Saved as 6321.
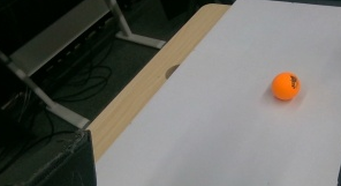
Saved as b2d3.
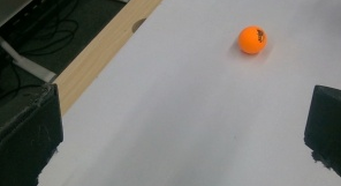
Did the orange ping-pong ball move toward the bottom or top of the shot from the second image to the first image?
bottom

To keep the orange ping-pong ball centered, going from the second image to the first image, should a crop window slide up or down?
down

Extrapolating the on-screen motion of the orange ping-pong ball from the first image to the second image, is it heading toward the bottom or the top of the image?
the top

